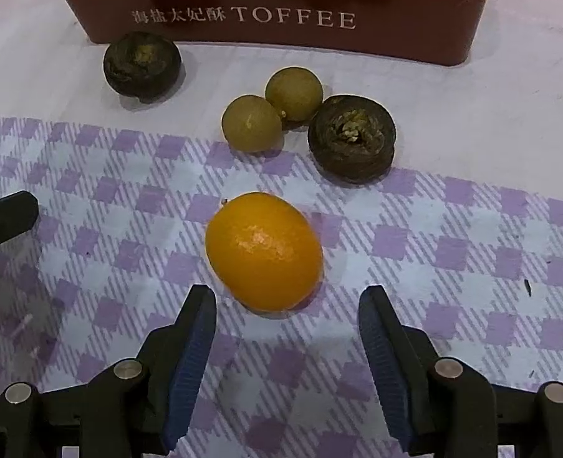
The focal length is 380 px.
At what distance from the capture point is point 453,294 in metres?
0.133

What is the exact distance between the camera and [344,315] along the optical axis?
136 mm

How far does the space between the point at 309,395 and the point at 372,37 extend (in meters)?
0.158

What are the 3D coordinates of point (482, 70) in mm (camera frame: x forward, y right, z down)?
(165, 103, -79)

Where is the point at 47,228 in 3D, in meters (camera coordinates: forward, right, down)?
(0.163, -0.115, 0.002)

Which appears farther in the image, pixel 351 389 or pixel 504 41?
pixel 504 41

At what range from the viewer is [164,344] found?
0.089m

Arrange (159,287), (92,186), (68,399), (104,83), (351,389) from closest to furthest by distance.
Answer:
1. (68,399)
2. (351,389)
3. (159,287)
4. (92,186)
5. (104,83)

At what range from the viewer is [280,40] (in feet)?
0.586

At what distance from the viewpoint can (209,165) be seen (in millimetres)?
163

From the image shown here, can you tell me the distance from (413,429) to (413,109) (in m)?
0.138

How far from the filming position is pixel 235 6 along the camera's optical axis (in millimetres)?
162

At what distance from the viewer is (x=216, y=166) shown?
163 millimetres

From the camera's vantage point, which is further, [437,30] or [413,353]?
[437,30]

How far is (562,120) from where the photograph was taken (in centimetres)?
15.0

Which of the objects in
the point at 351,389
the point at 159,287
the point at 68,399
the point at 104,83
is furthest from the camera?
the point at 104,83

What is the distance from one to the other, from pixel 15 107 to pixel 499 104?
283 millimetres

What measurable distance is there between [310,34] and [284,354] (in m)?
0.145

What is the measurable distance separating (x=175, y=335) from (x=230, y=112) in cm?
9.3

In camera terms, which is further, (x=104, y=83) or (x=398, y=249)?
(x=104, y=83)

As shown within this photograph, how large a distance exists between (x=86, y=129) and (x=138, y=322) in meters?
0.107

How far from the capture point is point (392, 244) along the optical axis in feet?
0.466

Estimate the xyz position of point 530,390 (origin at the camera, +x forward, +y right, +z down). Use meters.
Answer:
(0.116, 0.095, 0.065)
